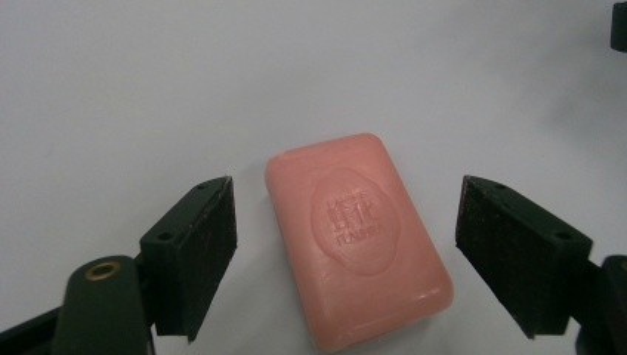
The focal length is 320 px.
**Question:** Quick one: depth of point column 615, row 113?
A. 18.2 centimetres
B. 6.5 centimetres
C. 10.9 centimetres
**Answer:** A.

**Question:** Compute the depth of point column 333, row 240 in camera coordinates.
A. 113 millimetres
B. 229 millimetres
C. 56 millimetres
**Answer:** A.

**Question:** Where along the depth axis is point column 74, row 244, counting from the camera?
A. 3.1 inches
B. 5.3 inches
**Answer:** B.

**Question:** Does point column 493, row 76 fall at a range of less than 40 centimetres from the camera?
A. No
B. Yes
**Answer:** B.

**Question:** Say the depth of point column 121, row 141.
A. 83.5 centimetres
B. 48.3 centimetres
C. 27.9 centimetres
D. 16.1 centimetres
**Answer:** D.

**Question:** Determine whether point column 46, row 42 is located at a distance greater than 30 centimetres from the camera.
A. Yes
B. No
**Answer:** B.

